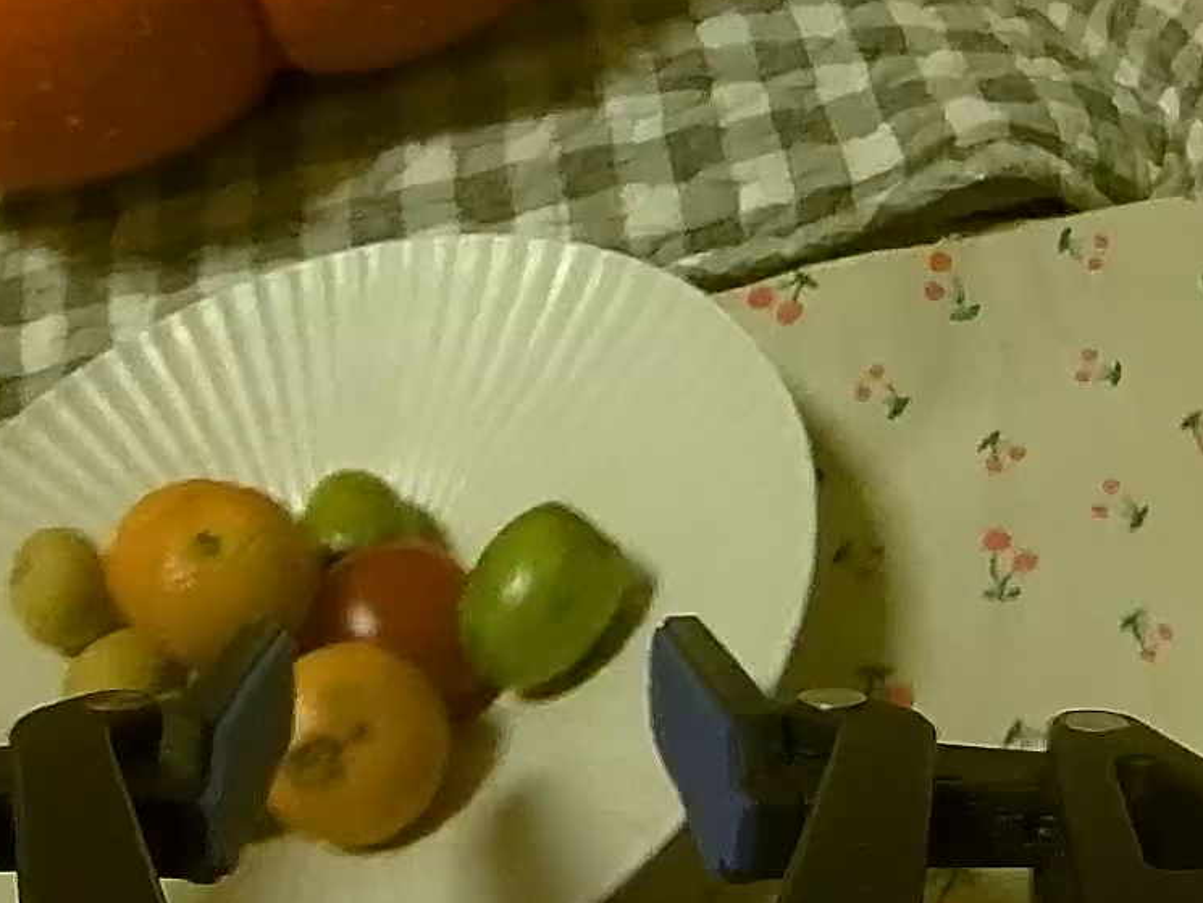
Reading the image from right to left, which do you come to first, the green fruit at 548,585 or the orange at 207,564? The green fruit
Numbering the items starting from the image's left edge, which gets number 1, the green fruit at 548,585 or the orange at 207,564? The orange
